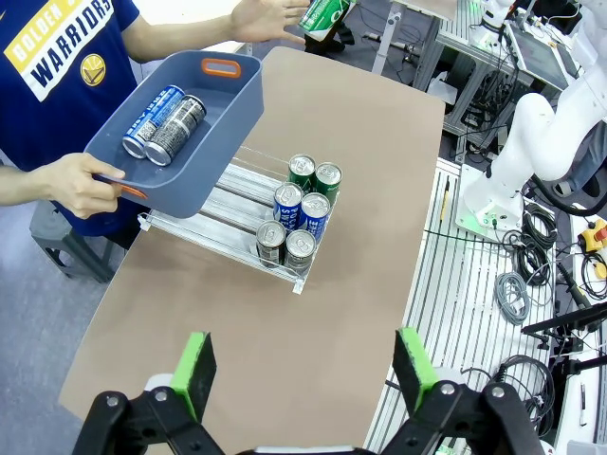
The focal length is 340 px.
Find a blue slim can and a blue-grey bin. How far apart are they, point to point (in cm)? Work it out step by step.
Blue slim can: pixel (315, 204), depth ≈ 60.3 cm
Blue-grey bin: pixel (224, 80), depth ≈ 58.3 cm
Gap in the image plane ≈ 28.8 cm
Depth gap = 60.3 − 58.3 = 2.0 cm
Distance = √(gap in the image plane² + depth gap²) = √(28.8² + 2.0²) = 28.9 cm
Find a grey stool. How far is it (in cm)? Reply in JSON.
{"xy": [51, 231], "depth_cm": 114.3}
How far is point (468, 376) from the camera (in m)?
0.753
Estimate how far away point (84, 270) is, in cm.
145.2
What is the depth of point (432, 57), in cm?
162.4
